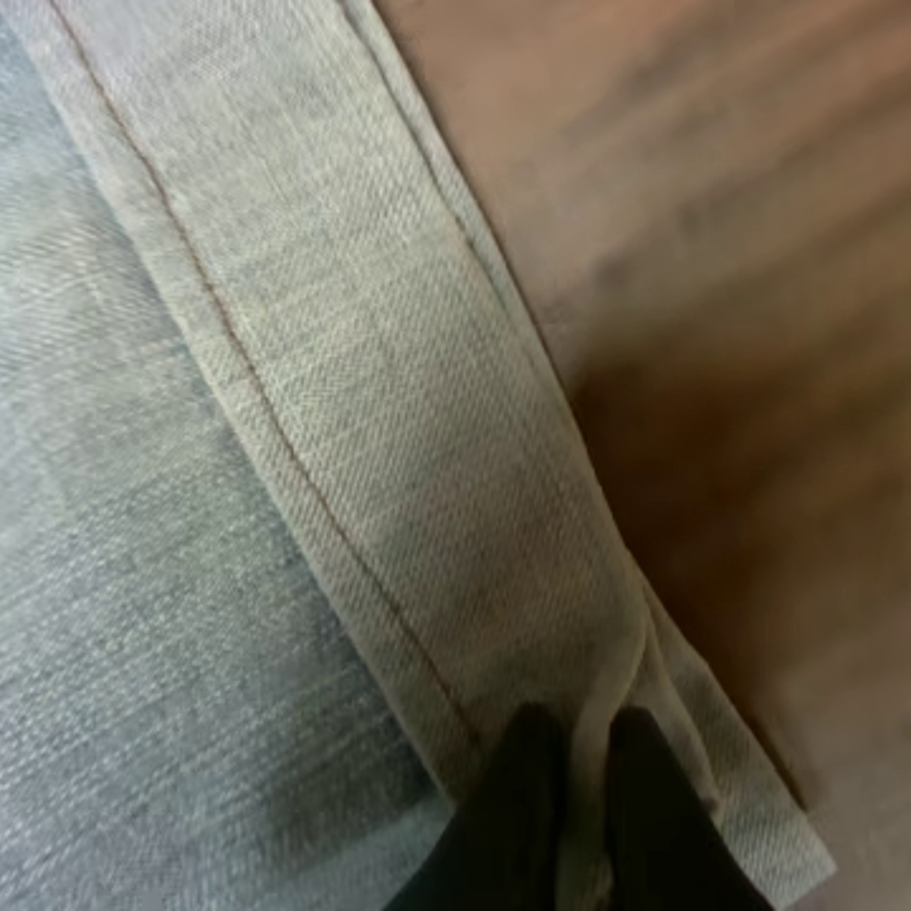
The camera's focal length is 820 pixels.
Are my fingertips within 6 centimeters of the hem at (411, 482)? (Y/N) Y
